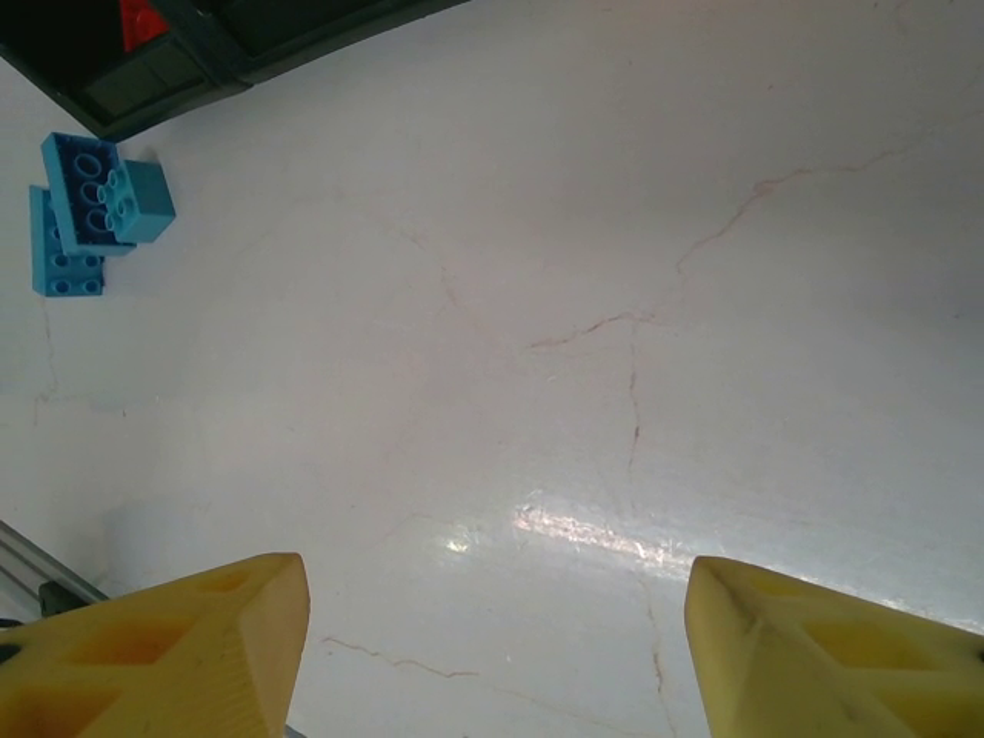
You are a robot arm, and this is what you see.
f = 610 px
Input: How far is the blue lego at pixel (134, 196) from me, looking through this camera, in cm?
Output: around 30.6 cm
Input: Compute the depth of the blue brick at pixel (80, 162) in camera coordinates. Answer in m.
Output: around 0.338 m
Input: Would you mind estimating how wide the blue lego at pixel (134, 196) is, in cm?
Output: around 3.5 cm
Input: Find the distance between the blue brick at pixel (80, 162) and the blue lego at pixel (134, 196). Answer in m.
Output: around 0.066 m
